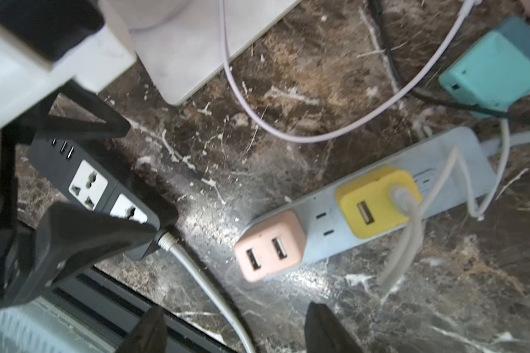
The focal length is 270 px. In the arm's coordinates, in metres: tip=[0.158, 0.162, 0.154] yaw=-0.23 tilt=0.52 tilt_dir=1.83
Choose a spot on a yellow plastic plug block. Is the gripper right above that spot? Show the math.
Yellow plastic plug block: pixel (374, 216)
Going straight down, the gripper lands at: (270, 252)
Gap right in the image ≈ 0.058 m
Gap up in the image ≈ 0.024 m
Image right, in the arm's axes = (cos(yaw), sin(yaw)) = (cos(-0.23), sin(-0.23)) = (0.974, -0.228)
Image up, in the arm's axes = (-sin(yaw), cos(yaw)) = (0.228, 0.974)
Move = gap right * image right + gap up * image up = 0.058 * (0.974, -0.228) + 0.024 * (0.228, 0.974) = (0.062, 0.010) m
Goal = tip + move = (0.158, 0.162) + (0.062, 0.010) = (0.220, 0.172) m
Length of the move = sqrt(0.062^2 + 0.010^2) = 0.063 m
Lined up (within 0.02 m)? 0.063 >= 0.02, so no
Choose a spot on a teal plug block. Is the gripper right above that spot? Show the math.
Teal plug block: pixel (511, 60)
Going straight down, the gripper lands at: (270, 252)
Gap right in the image ≈ 0.145 m
Gap up in the image ≈ 0.113 m
Image right, in the arm's axes = (cos(yaw), sin(yaw)) = (cos(-0.23), sin(-0.23)) = (0.974, -0.228)
Image up, in the arm's axes = (-sin(yaw), cos(yaw)) = (0.228, 0.974)
Move = gap right * image right + gap up * image up = 0.145 * (0.974, -0.228) + 0.113 * (0.228, 0.974) = (0.167, 0.077) m
Goal = tip + move = (0.158, 0.162) + (0.167, 0.077) = (0.325, 0.239) m
Length of the move = sqrt(0.167^2 + 0.077^2) = 0.184 m
Lined up (within 0.02 m)? 0.184 >= 0.02, so no
